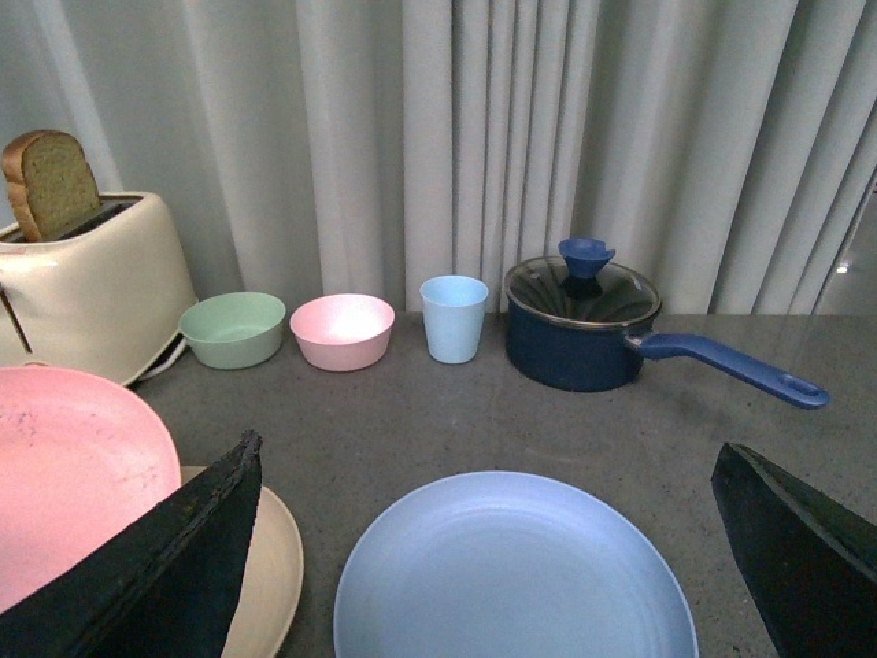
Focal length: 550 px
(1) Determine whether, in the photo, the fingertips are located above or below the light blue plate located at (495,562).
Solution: In the photo, the fingertips are above the light blue plate located at (495,562).
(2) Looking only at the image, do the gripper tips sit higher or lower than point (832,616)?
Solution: In the image, the gripper tips appear higher than point (832,616).
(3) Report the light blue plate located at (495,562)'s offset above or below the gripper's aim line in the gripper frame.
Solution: Move the gripper 10.5 in down.
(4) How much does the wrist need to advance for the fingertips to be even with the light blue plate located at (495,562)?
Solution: 7.1 in in the pointing direction.
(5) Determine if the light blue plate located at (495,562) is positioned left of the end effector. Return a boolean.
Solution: False
